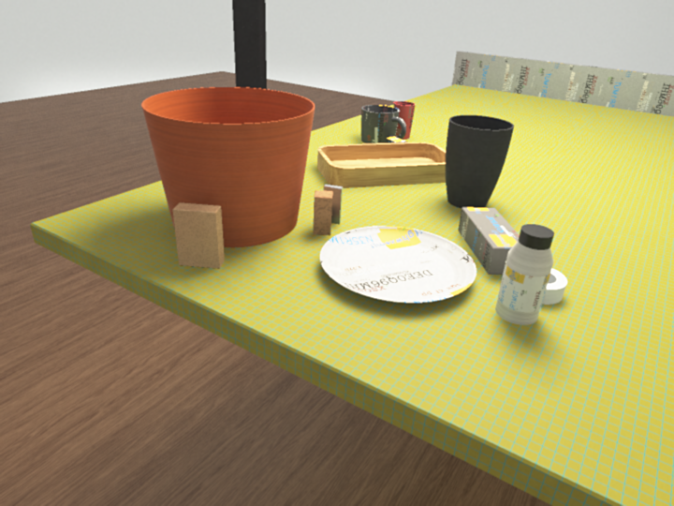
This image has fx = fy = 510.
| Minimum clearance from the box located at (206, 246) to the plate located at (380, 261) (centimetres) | 11.0 |
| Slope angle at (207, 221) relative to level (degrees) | 90 |
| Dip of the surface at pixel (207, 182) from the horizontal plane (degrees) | 83 |
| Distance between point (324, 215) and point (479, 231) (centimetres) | 19.2 |
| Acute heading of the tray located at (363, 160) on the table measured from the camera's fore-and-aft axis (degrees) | 73 |
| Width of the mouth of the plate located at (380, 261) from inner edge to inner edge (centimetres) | 17.2 |
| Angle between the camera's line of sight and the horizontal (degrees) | 28 |
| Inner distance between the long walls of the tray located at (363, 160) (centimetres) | 11.5 |
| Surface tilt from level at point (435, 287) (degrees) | 0 |
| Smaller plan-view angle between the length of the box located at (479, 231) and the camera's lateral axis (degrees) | 85 |
